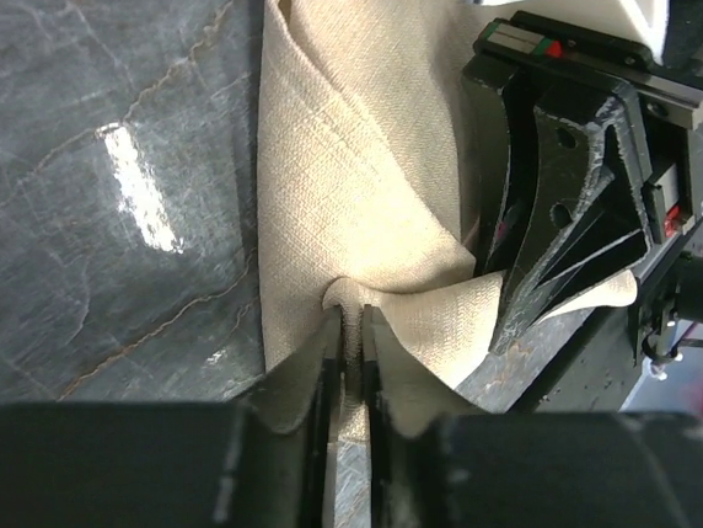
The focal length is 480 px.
[INFO] camera-to-spot at <263, 70> distance: 13 cm
[INFO] Distance (the spot at <579, 266>, the spot at <22, 255>): 19 cm
[INFO] depth to the spot at <22, 255>: 11 cm
[INFO] the spot at <440, 330> range from camera: 17 cm
[INFO] camera proximity the spot at <579, 266> vs the spot at <171, 220>: the spot at <171, 220>
[INFO] the spot at <171, 220> distance from the spot at <263, 70>: 5 cm
[INFO] Distance (the spot at <105, 292>, the spot at <440, 330>): 11 cm
[INFO] farther object (the spot at <105, 292> | the spot at <643, 196>): the spot at <643, 196>
